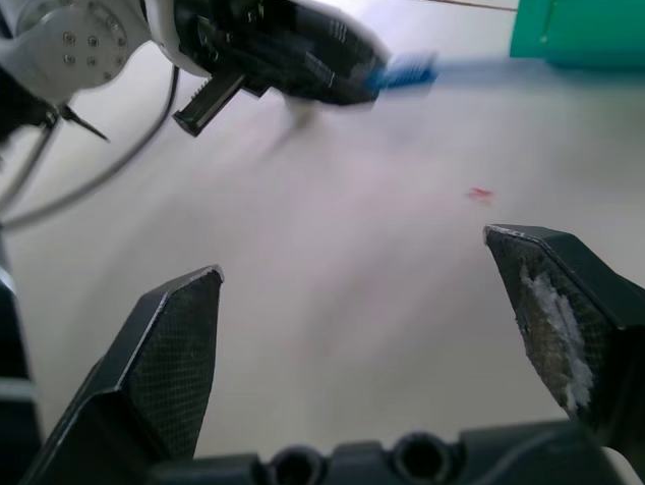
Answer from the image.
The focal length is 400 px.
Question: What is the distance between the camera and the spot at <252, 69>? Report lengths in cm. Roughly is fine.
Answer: ~18 cm

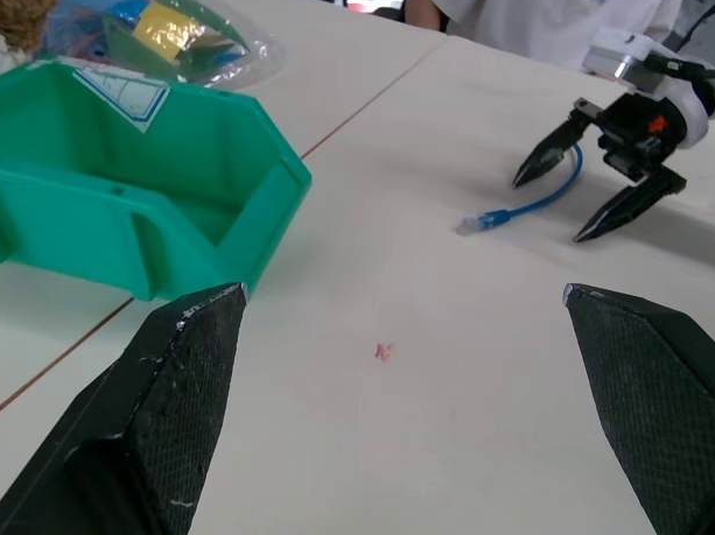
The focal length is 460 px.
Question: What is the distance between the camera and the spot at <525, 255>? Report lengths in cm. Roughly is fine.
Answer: ~31 cm

